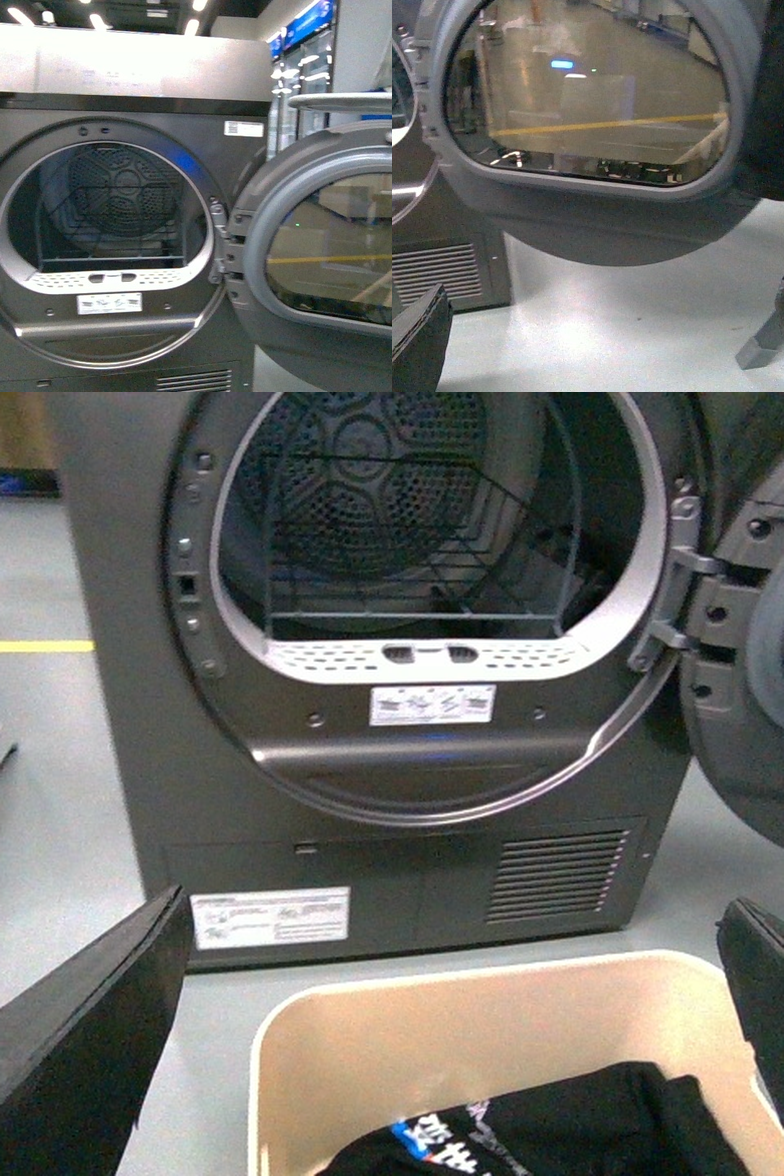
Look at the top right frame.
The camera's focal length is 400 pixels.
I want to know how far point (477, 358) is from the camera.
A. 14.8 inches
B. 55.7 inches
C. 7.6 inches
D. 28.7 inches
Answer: D
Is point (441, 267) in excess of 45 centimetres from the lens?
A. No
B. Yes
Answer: B
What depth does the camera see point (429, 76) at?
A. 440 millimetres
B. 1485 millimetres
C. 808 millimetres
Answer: A
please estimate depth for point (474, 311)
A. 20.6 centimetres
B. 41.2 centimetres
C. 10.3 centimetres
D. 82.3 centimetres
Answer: D
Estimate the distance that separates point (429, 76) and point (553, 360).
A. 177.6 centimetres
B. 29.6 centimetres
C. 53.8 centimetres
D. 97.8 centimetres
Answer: C
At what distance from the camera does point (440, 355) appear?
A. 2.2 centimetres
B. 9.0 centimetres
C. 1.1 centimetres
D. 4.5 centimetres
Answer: B
